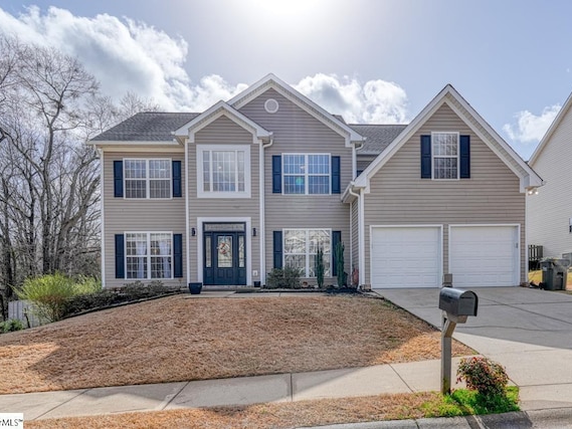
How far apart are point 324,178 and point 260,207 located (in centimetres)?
279

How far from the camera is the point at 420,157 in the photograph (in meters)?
11.7

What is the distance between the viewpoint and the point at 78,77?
66.6 feet

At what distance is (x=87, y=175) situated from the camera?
22.8m

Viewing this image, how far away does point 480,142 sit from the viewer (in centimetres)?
1179

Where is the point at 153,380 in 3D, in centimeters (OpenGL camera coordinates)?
(-189, -237, -492)

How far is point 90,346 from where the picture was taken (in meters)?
6.42

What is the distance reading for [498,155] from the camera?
1172 centimetres

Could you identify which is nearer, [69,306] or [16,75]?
[69,306]

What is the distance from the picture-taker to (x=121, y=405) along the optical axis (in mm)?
4146

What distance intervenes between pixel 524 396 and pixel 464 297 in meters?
1.40

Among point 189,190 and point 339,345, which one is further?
point 189,190

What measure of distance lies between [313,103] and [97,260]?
59.5 feet

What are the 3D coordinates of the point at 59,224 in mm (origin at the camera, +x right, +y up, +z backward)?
(-14040, -617, -21591)

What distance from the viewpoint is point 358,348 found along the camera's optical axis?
5.69 metres

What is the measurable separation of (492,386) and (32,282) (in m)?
13.2

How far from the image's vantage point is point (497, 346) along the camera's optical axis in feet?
17.6

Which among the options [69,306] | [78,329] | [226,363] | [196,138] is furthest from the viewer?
[196,138]

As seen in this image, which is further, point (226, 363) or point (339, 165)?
point (339, 165)

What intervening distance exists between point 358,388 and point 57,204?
2296 centimetres

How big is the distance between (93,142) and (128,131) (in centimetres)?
139

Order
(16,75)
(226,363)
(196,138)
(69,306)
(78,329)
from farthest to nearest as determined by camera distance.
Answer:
(16,75)
(196,138)
(69,306)
(78,329)
(226,363)

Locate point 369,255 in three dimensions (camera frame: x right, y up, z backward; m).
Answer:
(2.83, -1.39, -11.44)
